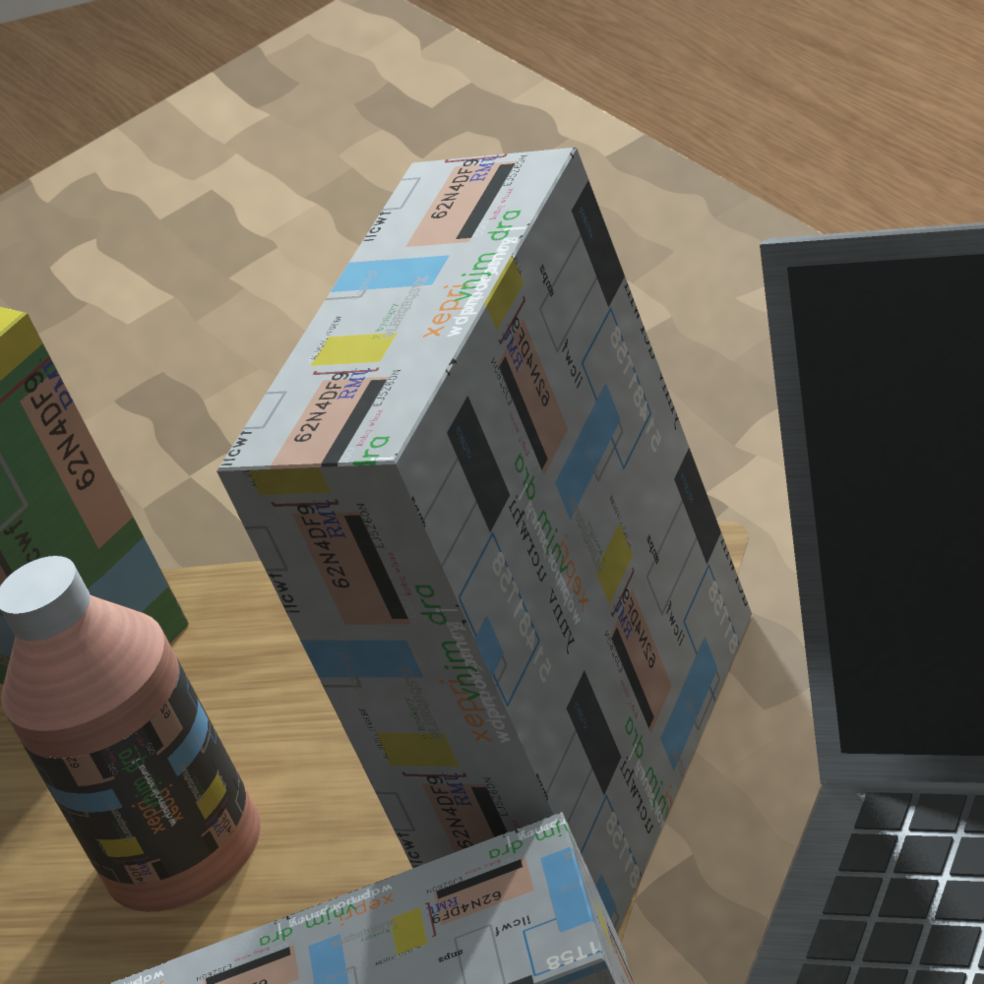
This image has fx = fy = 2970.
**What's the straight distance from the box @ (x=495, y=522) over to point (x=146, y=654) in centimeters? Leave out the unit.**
17.5

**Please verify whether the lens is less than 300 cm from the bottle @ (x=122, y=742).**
yes

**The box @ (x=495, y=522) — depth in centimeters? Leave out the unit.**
93.1

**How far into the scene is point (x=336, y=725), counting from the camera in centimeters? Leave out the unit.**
114.0

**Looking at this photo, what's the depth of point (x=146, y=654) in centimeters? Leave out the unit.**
104.7

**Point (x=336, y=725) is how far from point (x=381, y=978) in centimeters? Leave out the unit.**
22.7

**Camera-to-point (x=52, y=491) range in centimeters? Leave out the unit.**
115.9

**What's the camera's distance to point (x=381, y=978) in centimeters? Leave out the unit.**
92.3

